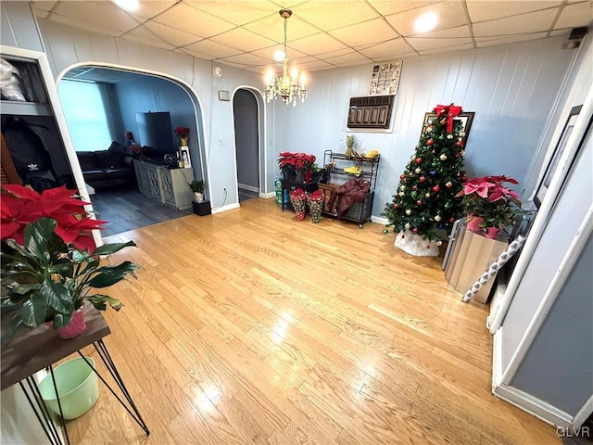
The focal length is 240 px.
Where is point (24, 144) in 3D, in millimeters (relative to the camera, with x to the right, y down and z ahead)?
(-2463, -709, 2154)

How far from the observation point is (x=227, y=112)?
391 cm

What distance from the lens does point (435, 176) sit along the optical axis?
2.60 meters

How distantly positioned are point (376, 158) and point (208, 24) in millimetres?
2611

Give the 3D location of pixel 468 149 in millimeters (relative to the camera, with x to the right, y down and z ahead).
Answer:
(2134, -903, 2953)

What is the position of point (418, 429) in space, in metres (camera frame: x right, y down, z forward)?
(0.64, 1.09, 1.25)

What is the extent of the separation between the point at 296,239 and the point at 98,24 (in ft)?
9.99

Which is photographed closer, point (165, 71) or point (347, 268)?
point (347, 268)

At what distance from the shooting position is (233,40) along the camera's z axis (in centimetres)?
262

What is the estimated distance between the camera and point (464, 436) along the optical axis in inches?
48.3

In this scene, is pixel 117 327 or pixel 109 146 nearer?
pixel 117 327

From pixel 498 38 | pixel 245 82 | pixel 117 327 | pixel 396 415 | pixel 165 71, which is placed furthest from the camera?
pixel 245 82

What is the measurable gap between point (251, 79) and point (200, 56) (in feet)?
3.36

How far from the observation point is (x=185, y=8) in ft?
6.37

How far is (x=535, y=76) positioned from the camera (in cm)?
246

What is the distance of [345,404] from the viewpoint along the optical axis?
1.35 m

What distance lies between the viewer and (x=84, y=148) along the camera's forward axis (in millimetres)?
5758

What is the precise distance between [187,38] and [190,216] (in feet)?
8.11

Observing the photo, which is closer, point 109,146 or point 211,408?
point 211,408

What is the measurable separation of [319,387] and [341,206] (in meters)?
2.65

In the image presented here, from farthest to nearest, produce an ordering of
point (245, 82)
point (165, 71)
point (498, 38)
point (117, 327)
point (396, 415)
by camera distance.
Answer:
point (245, 82)
point (165, 71)
point (498, 38)
point (117, 327)
point (396, 415)

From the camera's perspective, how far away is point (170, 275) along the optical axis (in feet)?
8.00

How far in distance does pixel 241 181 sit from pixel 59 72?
3.58m
